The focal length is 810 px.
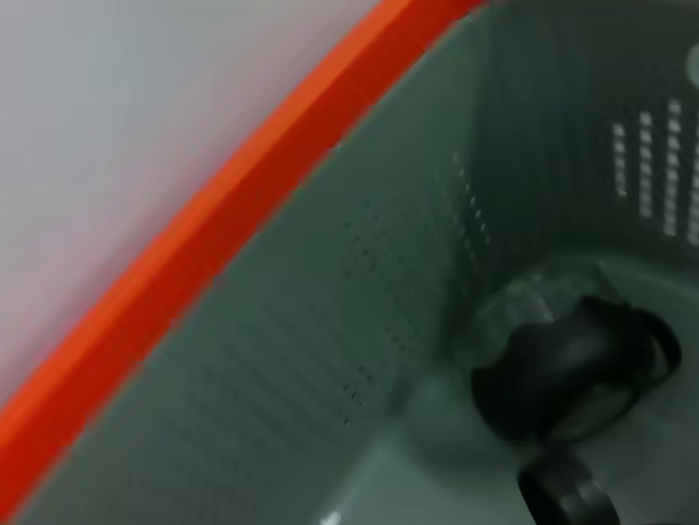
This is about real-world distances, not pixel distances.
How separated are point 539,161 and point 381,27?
0.347 ft

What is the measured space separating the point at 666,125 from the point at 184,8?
0.568 ft

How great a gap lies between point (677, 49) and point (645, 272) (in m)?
0.132

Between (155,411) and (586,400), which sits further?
(586,400)

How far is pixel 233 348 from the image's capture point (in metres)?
0.266

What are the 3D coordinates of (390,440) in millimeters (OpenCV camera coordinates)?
(19, 82, 376)

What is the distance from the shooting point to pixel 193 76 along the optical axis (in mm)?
228

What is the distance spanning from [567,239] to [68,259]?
223 mm

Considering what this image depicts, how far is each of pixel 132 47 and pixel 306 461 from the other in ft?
0.632

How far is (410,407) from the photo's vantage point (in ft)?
1.240

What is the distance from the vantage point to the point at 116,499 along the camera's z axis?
0.259 meters

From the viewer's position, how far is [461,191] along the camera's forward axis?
318 mm

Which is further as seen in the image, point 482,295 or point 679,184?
point 482,295

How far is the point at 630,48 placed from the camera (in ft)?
0.880

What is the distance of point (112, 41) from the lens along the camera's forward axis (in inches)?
8.03

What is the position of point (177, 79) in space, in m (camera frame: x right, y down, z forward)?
(-0.048, -0.051, 0.225)

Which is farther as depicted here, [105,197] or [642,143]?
[642,143]

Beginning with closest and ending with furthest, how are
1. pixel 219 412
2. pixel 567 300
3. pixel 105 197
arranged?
1. pixel 105 197
2. pixel 219 412
3. pixel 567 300

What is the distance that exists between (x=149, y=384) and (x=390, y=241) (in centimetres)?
10.5

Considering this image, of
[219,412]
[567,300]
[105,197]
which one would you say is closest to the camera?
[105,197]

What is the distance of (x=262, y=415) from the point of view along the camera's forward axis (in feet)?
0.977

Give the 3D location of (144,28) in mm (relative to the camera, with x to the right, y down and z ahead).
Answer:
(-53, -61, 210)

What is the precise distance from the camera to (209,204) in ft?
0.760
